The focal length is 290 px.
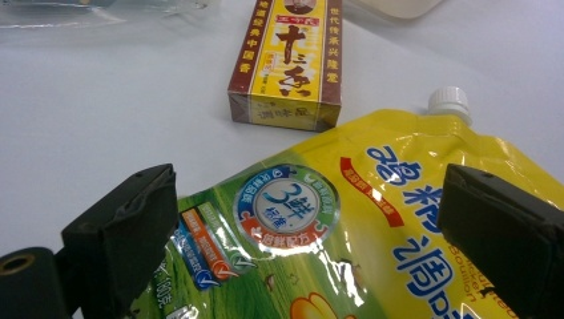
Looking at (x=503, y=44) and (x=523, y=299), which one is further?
(x=503, y=44)

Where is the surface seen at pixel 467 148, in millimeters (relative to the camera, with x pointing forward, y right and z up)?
(146, 95, 6)

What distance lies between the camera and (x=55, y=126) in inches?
6.42

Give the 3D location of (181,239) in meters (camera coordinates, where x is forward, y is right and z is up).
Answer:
(0.115, -0.040, -0.032)

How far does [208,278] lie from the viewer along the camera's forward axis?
105 millimetres

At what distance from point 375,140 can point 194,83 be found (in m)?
0.12

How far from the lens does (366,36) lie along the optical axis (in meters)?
0.22

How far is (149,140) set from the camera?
0.16 m

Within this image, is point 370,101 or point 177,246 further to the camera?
point 370,101

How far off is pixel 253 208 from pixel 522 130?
17.1 cm

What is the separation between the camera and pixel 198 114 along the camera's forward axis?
17.1 centimetres

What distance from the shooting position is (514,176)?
0.14 m

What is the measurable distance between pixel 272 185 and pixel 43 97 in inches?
6.15

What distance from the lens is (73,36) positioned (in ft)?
0.68

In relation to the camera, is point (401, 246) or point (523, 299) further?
point (401, 246)

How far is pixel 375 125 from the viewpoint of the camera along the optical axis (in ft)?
0.52

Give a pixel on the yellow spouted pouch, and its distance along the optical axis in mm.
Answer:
(371, 225), 113 mm

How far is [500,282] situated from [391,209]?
0.05 meters
